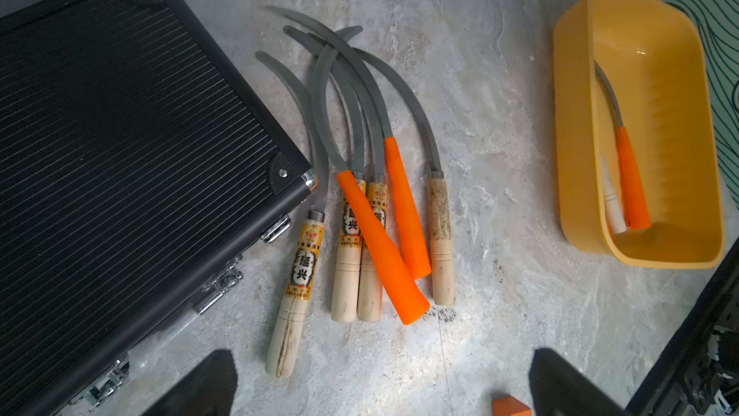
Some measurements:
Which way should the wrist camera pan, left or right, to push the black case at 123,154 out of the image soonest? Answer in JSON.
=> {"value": "right"}
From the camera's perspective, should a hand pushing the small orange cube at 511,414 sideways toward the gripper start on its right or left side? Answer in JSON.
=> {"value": "right"}
